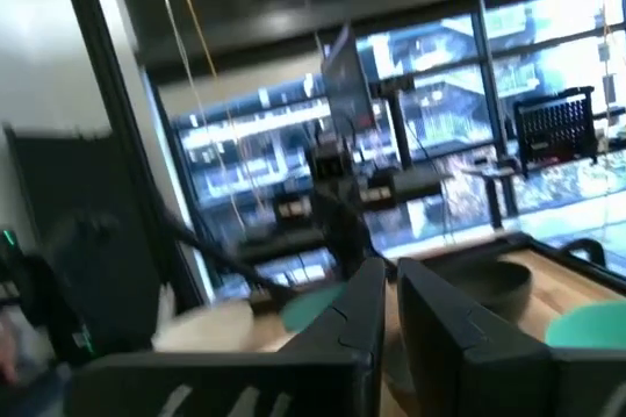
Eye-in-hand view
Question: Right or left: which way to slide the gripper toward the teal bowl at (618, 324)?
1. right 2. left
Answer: 1. right

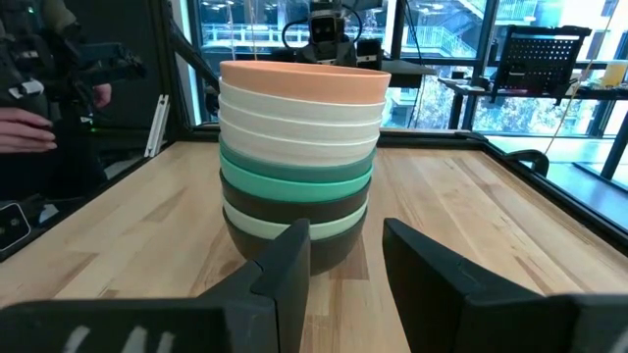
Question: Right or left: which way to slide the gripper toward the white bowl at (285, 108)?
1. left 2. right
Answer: 1. left

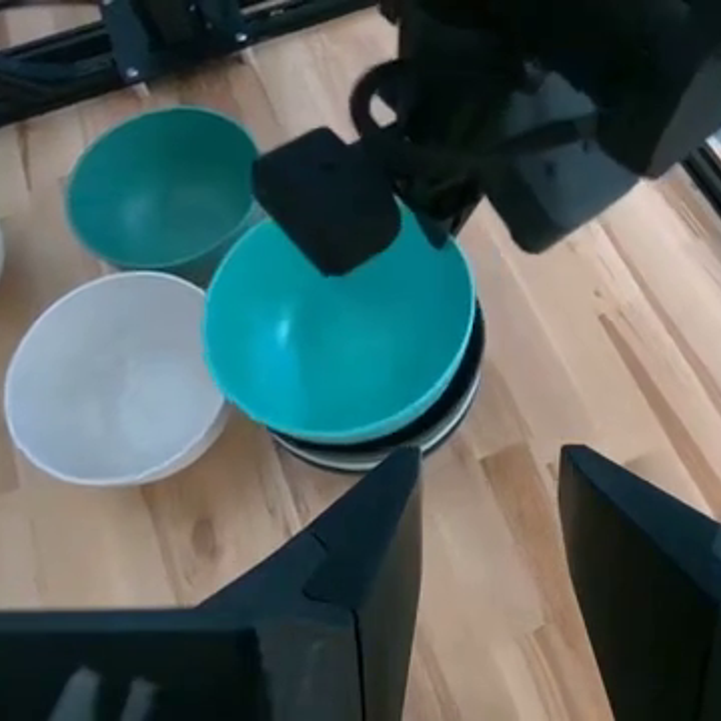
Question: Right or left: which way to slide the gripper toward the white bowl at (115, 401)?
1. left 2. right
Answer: 1. left

